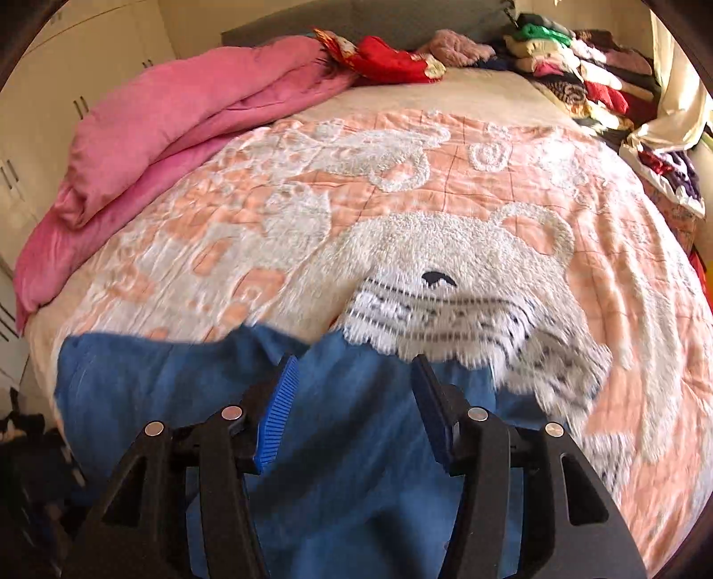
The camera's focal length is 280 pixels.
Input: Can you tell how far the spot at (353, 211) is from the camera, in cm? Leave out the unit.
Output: 27.4
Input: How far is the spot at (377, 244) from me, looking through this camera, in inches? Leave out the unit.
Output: 9.5
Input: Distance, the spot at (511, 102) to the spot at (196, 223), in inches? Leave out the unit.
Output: 32.3
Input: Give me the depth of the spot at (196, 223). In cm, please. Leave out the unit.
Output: 31.9
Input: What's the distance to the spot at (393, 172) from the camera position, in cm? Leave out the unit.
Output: 30.6
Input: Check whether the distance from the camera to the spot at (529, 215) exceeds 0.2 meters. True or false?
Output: True.
